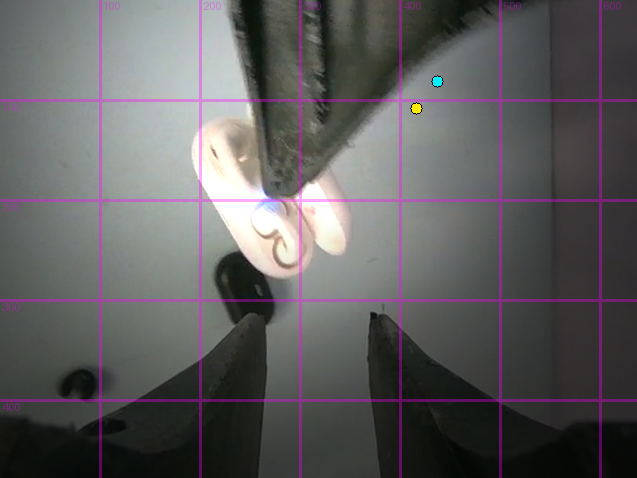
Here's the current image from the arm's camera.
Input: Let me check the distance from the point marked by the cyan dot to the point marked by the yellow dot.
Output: 0.036 metres
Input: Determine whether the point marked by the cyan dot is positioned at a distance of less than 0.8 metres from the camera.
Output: yes
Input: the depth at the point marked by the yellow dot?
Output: 0.508 metres
